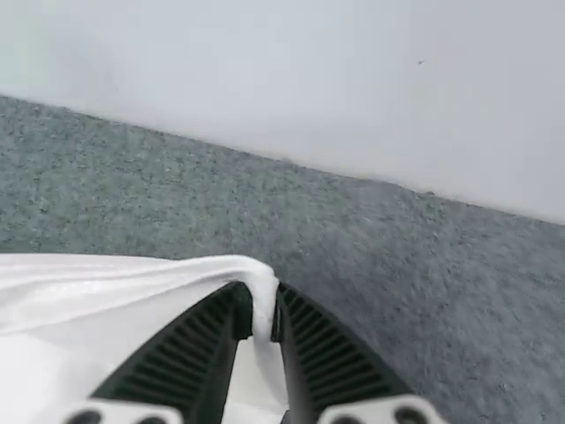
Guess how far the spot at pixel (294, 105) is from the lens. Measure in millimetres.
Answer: 338 mm
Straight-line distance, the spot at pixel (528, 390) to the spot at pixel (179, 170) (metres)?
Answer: 0.335 m
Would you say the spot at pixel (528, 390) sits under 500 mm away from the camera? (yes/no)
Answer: yes
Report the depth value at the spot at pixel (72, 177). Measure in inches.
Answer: 13.2 in
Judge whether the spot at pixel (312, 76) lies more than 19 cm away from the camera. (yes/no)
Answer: yes
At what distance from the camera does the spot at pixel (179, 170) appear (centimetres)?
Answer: 35.5 cm
